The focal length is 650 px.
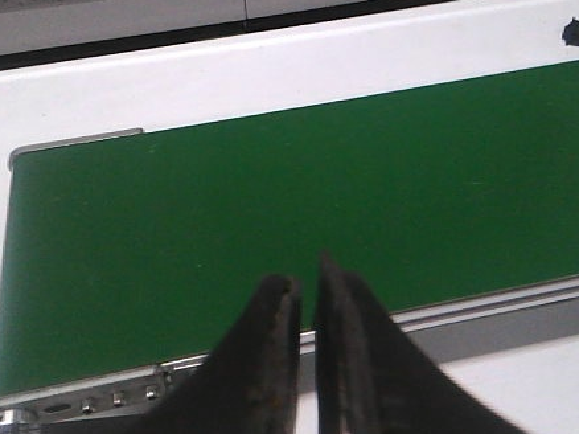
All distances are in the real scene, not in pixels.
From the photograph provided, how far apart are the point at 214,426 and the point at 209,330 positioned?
0.821 ft

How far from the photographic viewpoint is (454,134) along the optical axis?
0.384 m

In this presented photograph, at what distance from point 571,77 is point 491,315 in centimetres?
17.5

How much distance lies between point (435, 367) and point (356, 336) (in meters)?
0.013

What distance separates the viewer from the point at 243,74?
524 millimetres

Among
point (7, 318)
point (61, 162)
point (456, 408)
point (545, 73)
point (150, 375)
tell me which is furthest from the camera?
point (545, 73)

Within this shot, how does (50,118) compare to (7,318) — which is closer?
(7,318)

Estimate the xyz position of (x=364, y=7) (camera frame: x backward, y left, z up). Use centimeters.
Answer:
(-56.4, -6.6, 18.6)

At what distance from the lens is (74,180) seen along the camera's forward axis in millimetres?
374

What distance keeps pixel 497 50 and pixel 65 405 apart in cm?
41.8

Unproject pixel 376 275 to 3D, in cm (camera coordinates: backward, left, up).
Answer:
(-33.1, -4.4, -3.0)

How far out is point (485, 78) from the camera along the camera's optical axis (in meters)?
0.410

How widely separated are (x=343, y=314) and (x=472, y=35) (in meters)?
0.497

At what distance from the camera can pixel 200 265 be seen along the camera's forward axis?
1.112ft

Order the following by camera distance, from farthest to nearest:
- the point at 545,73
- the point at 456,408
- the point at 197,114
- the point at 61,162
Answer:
the point at 197,114 > the point at 545,73 > the point at 61,162 > the point at 456,408

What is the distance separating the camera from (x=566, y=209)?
1.145ft

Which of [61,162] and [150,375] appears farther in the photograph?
[61,162]

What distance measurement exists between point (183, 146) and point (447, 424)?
0.332m

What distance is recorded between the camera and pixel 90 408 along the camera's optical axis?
308mm

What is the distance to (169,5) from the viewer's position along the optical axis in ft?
1.715

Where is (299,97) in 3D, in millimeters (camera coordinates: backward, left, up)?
(-506, -8, 94)

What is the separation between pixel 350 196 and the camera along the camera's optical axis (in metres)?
0.361
